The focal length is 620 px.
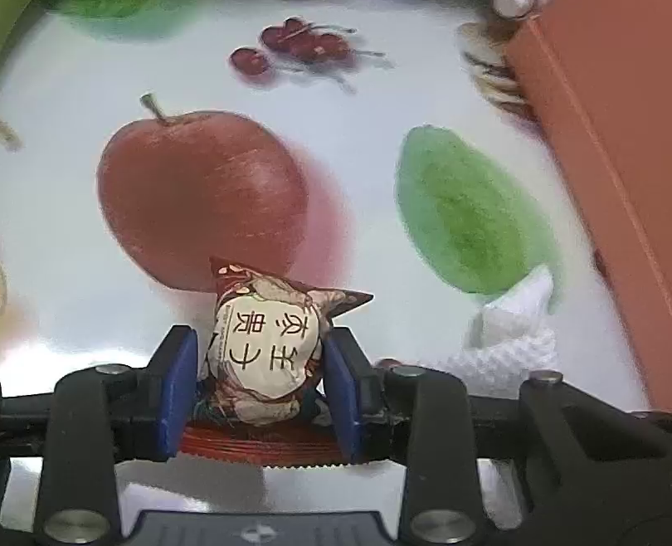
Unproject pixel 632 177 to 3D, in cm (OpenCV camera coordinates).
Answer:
(15.2, -4.4, 28.9)

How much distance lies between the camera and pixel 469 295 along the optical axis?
26.7 centimetres

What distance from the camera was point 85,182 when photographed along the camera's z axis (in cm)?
22.1

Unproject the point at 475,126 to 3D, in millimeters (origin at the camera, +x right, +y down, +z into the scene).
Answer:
(76, -77, 322)

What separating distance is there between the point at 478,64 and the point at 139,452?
0.319 meters

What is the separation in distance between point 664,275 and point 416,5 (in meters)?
0.216

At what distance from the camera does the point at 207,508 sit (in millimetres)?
188

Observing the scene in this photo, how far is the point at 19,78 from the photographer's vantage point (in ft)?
0.747

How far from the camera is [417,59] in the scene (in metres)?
0.332

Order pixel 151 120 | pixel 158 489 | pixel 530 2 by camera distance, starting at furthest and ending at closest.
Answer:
pixel 530 2, pixel 151 120, pixel 158 489

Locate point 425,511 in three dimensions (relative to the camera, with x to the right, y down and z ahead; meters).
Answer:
(0.011, 0.028, 0.069)

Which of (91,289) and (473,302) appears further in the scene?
(473,302)

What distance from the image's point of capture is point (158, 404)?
105 millimetres

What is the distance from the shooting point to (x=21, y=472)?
16.4 cm

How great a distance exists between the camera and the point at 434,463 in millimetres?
80

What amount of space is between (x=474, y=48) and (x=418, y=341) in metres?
0.205

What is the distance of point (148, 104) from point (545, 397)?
0.208 metres

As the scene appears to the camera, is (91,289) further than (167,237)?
No

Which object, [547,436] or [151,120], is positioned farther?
[151,120]

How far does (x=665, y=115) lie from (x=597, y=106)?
0.047 metres

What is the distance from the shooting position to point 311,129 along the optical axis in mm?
276

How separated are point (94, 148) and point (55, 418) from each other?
0.171 meters

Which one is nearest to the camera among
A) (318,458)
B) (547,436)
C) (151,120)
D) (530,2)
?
(547,436)
